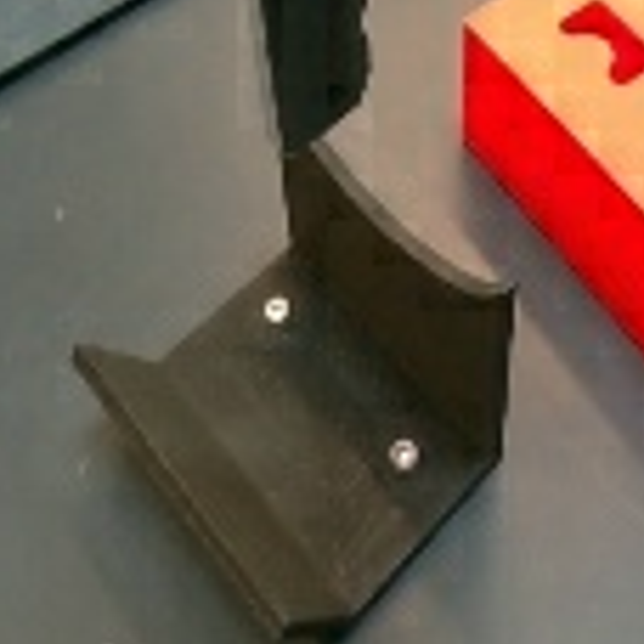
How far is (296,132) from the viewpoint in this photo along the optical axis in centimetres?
18.2

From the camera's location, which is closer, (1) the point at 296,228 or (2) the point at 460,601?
(2) the point at 460,601

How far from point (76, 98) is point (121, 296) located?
0.353ft

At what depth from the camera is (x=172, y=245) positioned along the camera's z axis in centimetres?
41.0

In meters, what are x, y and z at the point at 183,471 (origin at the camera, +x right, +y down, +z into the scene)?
(-0.046, 0.039, 0.308)

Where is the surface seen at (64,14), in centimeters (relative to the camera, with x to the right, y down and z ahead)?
(-12.8, -11.6, 48.3)

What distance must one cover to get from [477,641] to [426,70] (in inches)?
9.44

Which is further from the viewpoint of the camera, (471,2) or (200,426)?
(471,2)

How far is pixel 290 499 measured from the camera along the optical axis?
0.329 metres

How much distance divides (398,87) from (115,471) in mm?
204

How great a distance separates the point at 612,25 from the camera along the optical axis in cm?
39.1

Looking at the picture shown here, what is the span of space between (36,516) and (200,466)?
6.9 cm

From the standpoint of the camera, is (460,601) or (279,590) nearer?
(279,590)

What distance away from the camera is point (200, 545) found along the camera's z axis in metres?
0.331

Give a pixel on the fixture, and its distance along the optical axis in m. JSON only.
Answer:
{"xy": [313, 432], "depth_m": 0.343}

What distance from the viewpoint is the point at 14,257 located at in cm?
41.5

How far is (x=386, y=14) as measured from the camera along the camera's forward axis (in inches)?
19.06

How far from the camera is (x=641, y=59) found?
38.1cm
